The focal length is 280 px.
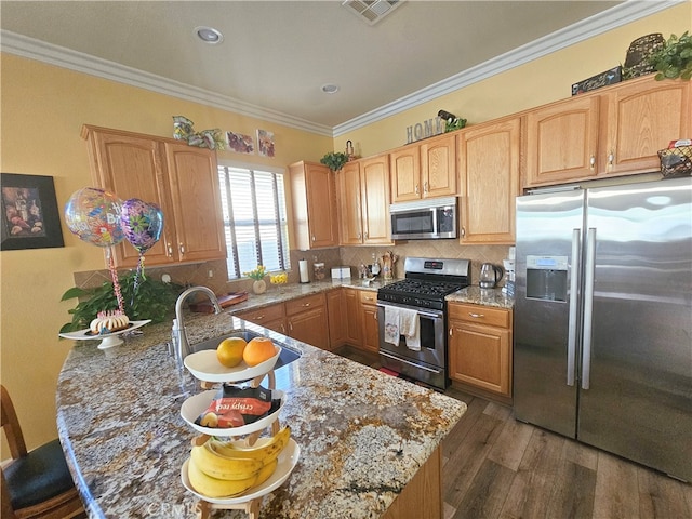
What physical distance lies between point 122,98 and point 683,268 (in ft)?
13.0

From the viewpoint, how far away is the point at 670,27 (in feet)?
5.93

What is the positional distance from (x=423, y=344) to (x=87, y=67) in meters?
3.55

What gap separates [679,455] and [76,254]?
413 cm

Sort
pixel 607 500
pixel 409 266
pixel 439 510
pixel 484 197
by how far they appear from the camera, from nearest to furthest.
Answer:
pixel 439 510
pixel 607 500
pixel 484 197
pixel 409 266

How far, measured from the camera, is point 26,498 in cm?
104

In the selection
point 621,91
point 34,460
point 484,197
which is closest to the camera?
point 34,460

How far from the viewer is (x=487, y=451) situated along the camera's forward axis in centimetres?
187

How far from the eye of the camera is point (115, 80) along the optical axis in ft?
7.38

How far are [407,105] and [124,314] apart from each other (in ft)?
10.6

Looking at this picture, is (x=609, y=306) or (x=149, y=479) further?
(x=609, y=306)

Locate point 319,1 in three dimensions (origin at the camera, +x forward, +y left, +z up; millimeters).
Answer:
(1690, 162, 1573)

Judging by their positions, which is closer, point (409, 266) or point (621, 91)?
point (621, 91)

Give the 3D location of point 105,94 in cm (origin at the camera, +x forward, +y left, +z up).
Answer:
(222, 192, 132)

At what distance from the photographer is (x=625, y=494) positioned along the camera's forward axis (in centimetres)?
152

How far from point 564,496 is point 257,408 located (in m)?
1.92

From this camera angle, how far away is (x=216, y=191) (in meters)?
2.53

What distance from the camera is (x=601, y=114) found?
1853 millimetres

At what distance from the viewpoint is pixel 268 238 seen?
11.0 feet

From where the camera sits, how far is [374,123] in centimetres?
342

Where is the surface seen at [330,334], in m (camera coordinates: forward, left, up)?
(3.22, 0.18, -0.87)

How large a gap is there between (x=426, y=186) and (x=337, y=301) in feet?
5.30
